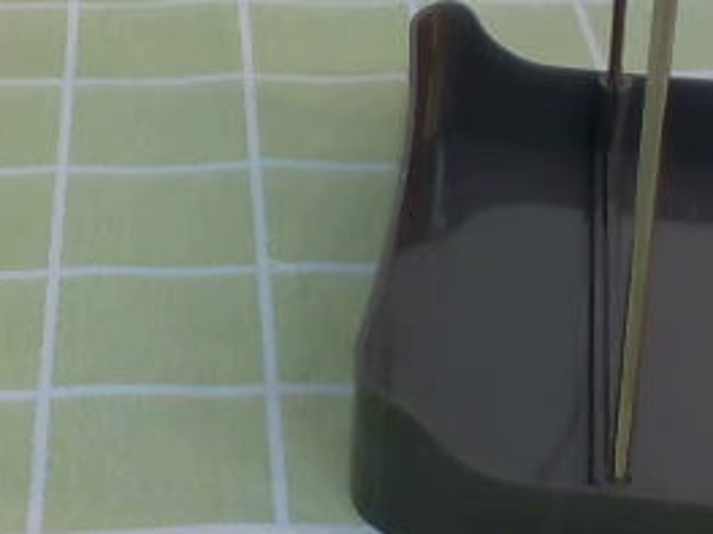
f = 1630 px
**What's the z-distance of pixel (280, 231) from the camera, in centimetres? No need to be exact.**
40 centimetres

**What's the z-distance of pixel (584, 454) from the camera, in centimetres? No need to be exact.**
35 centimetres

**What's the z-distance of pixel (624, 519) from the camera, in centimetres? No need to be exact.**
31 centimetres

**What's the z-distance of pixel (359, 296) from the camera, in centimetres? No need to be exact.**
38 centimetres

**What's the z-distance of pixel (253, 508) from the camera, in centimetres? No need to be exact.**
32 centimetres

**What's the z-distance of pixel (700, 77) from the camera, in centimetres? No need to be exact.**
45 centimetres

